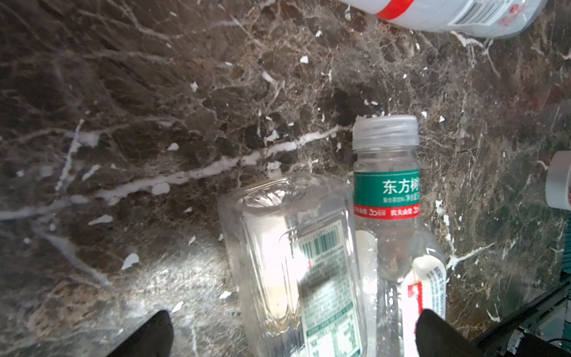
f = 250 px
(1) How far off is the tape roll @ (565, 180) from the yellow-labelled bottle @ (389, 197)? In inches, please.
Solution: about 17.2 inches
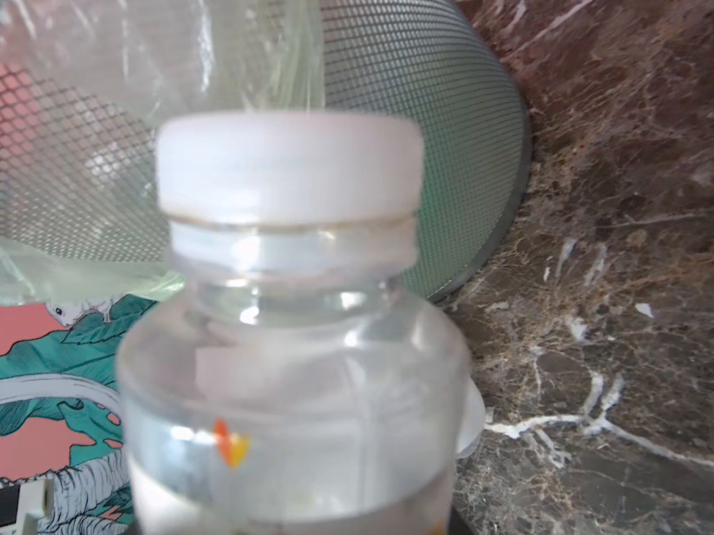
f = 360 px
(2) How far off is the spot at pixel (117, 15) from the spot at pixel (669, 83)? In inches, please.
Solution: about 10.7 inches
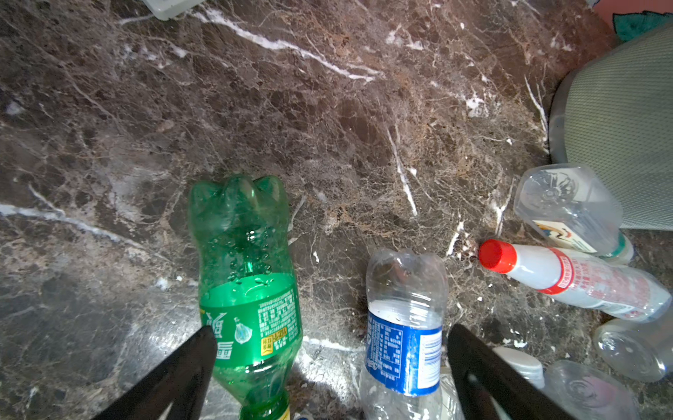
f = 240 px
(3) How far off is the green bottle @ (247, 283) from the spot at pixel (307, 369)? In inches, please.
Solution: about 4.5 inches
